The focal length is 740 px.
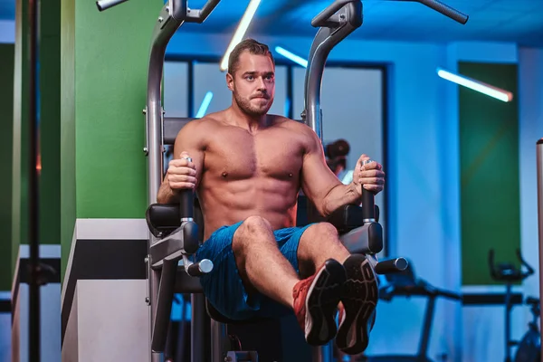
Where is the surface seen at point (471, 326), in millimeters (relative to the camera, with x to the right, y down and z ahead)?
(1997, 1454, 7410)

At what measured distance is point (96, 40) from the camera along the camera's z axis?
10.3ft

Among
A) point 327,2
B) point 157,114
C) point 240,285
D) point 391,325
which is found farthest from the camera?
point 391,325

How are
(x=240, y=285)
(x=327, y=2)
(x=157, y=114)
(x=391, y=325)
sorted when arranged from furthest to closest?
1. (x=391, y=325)
2. (x=327, y=2)
3. (x=157, y=114)
4. (x=240, y=285)

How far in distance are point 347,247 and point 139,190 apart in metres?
1.15

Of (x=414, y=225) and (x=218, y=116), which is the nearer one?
(x=218, y=116)

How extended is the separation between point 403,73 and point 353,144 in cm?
88

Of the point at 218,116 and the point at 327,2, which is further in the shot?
the point at 327,2

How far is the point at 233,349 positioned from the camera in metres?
2.66

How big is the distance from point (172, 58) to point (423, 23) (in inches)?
95.3

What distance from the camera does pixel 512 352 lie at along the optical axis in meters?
7.80

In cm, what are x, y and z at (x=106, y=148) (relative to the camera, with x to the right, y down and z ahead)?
(-70, -14, 313)

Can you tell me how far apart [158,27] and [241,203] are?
71 centimetres

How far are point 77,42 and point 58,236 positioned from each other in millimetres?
2273

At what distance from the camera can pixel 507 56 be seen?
24.5 ft

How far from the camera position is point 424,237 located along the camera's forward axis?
752 cm

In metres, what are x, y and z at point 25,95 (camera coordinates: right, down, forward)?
(-0.31, -0.11, 0.92)

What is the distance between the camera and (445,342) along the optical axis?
24.7ft

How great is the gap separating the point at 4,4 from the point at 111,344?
244 centimetres

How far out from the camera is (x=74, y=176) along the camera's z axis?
3.12 meters

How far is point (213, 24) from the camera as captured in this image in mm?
6941

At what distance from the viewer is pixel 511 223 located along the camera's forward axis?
7.47 m

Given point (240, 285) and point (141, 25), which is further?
point (141, 25)
